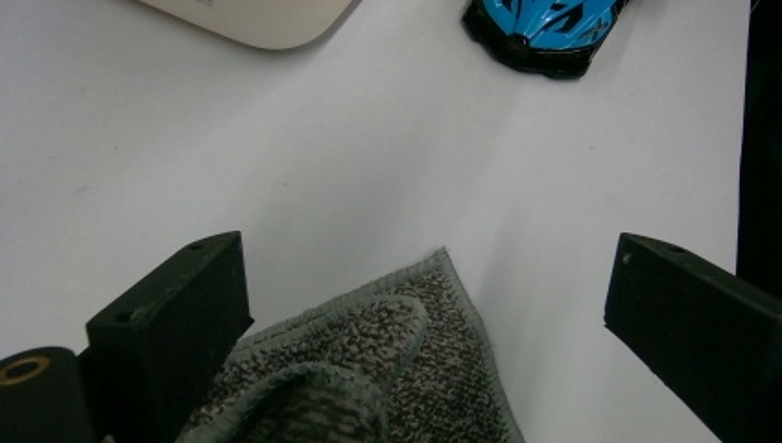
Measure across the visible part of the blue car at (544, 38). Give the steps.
Real span ≈ 6.1 cm
Endpoints: (474, 38), (605, 38)
Span in pixels = 605 - 474 = 131 px
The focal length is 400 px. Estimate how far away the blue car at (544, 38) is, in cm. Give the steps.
Depth = focal length * real span / span in pixels = 400 * 6.1 / 131 = 18.6 cm
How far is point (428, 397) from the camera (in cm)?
12.9
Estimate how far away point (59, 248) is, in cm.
15.3
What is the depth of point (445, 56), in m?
0.20
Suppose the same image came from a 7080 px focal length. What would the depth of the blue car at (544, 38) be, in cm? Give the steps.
Depth = focal length * real span / span in pixels = 7080 * 6.1 / 131 = 329.7 cm
